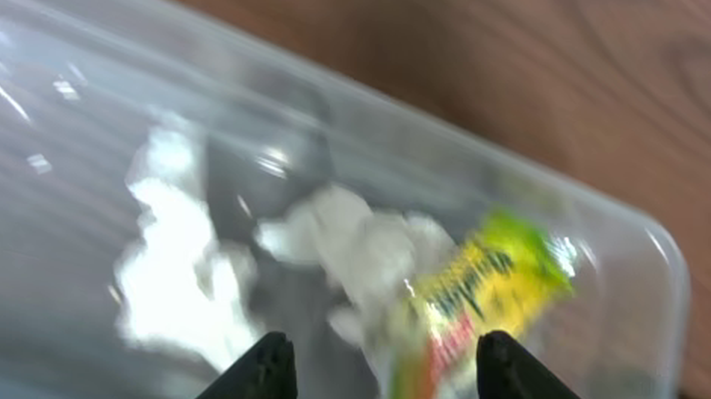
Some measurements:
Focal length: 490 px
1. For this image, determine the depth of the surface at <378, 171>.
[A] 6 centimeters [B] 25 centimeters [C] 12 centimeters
B
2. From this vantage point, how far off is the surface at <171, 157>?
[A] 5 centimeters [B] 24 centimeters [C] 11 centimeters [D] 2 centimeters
B
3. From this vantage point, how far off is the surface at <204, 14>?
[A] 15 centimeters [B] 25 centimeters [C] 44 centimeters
B
